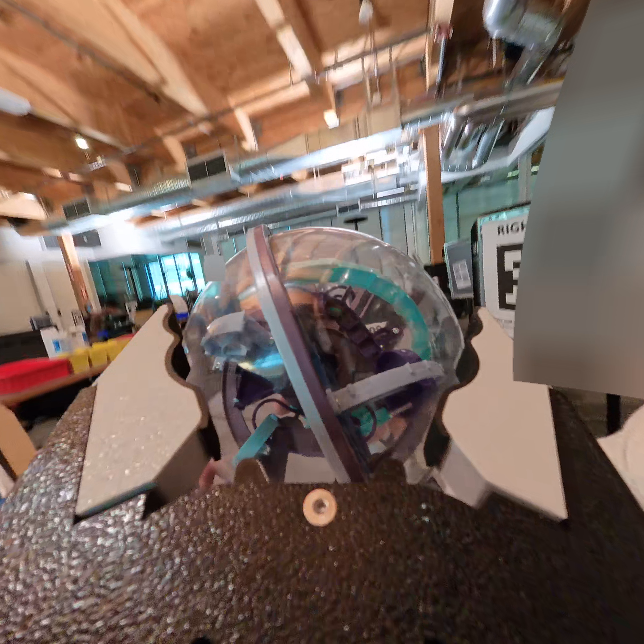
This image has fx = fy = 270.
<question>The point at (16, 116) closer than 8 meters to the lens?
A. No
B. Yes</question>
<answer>B. Yes</answer>
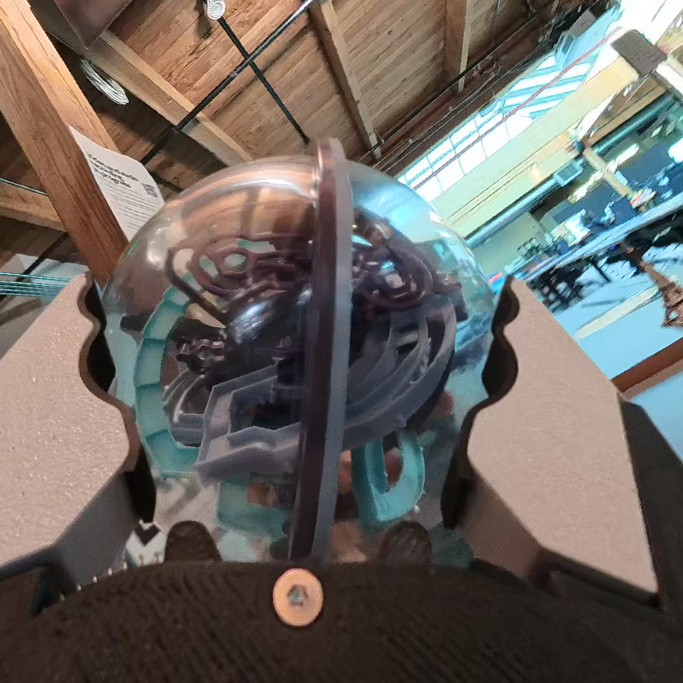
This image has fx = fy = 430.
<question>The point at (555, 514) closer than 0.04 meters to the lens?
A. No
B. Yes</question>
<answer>A. No</answer>
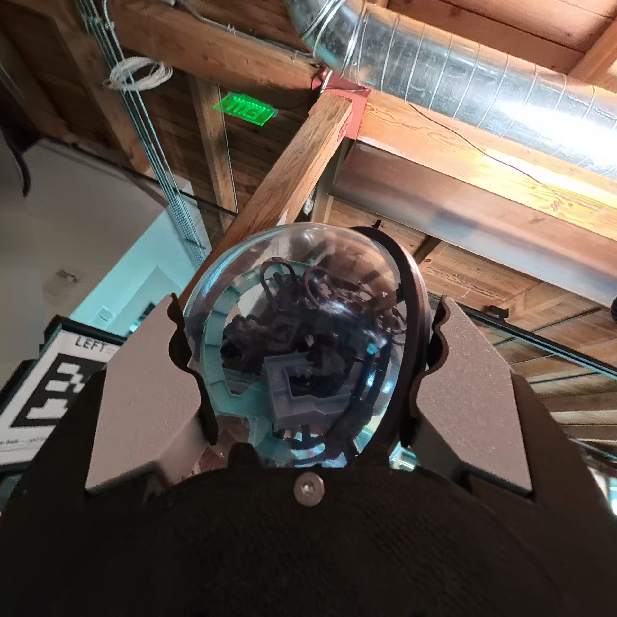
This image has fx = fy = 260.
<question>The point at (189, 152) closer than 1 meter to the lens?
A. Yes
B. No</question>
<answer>B. No</answer>
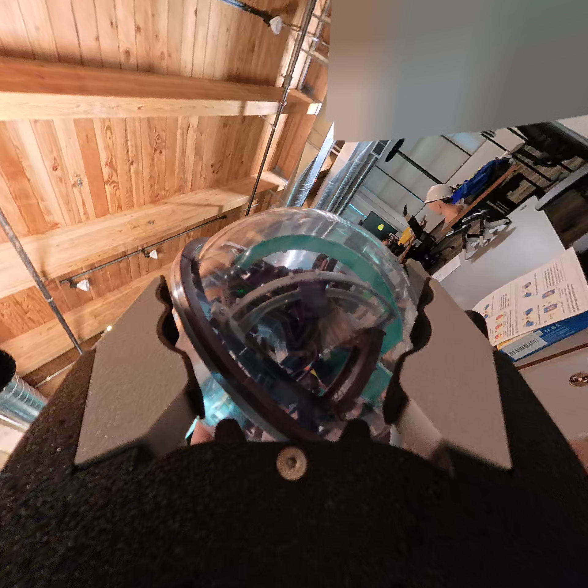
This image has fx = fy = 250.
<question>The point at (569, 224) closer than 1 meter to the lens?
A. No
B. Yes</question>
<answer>A. No</answer>
